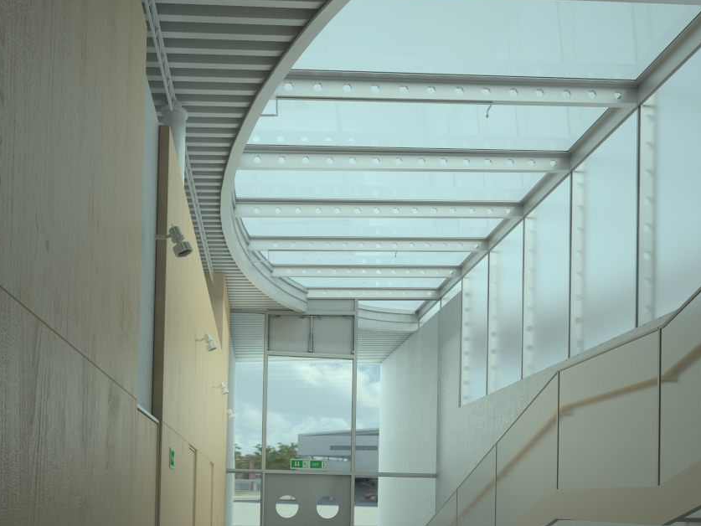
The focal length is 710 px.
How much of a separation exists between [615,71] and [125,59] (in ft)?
20.2

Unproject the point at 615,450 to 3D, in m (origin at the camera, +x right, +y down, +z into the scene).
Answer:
(1.87, 1.26, 4.84)

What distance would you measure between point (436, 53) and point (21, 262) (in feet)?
21.3

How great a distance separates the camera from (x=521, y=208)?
11988 mm

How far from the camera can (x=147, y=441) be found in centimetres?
437

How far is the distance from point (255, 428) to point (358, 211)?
5819 millimetres

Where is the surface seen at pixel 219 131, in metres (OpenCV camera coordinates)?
(-1.37, -1.30, 8.25)

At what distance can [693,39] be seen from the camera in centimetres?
779

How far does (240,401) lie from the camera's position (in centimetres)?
1546

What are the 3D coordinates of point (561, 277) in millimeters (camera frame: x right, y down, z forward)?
(2893, 206, 10149)

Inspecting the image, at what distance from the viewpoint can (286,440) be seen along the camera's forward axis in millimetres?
15319

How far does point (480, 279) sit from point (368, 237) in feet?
7.70

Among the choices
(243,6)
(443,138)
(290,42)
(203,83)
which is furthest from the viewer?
(443,138)

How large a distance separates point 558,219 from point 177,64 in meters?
5.75

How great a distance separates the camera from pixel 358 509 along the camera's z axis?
49.3ft

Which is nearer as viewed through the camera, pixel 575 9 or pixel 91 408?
pixel 91 408

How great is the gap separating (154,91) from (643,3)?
452 centimetres

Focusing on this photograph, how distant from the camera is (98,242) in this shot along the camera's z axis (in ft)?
9.99

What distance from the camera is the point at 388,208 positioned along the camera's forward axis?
11.7 meters

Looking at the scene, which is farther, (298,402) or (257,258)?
(298,402)

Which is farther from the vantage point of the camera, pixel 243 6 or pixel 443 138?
pixel 443 138

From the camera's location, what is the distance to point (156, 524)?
4590 millimetres

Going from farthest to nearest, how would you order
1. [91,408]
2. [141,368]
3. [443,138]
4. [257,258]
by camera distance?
[257,258] > [443,138] > [141,368] > [91,408]
